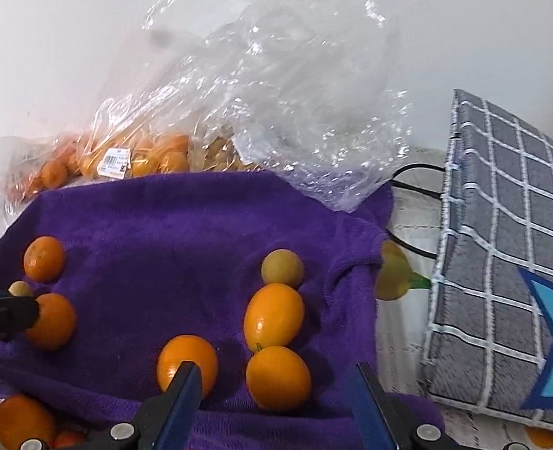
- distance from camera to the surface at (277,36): 32.4 cm
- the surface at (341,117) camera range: 25.3 cm
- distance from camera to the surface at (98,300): 21.0 cm
